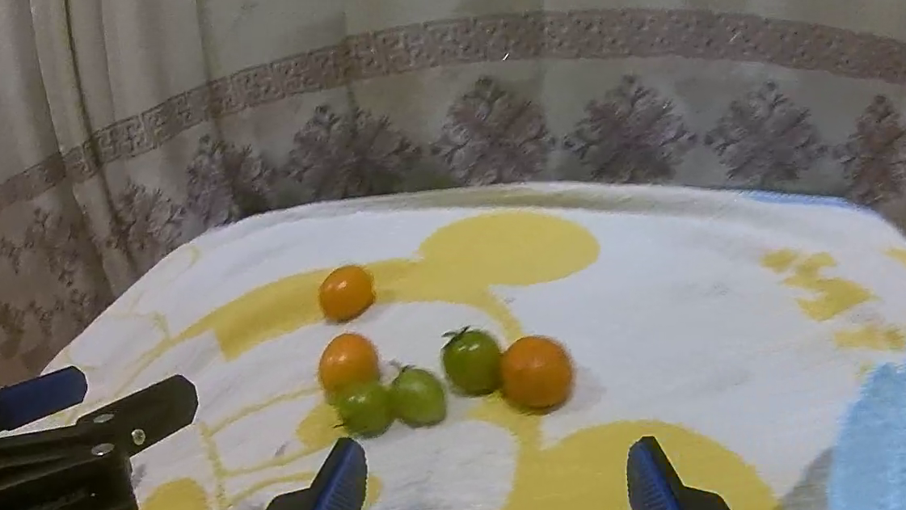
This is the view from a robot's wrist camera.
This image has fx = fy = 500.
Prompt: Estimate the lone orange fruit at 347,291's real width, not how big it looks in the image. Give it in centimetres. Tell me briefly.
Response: Looks like 4.2 cm.

